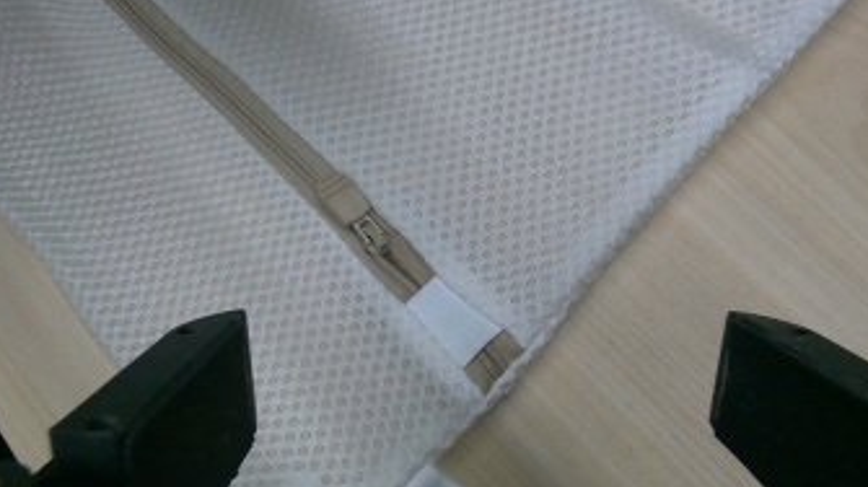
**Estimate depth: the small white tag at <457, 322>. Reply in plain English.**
The depth of the small white tag at <457, 322> is 161 millimeters.

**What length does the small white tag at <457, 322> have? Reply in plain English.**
The maximum extent of the small white tag at <457, 322> is roughly 24 millimeters.

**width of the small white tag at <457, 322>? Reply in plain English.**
The small white tag at <457, 322> measures 13 millimeters across.

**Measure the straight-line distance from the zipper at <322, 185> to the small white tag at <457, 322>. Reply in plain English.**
Straight-line distance, the zipper at <322, 185> to the small white tag at <457, 322>: 60 millimeters.

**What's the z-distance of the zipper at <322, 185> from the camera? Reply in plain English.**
The camera sees the zipper at <322, 185> at a depth of 175 millimeters.

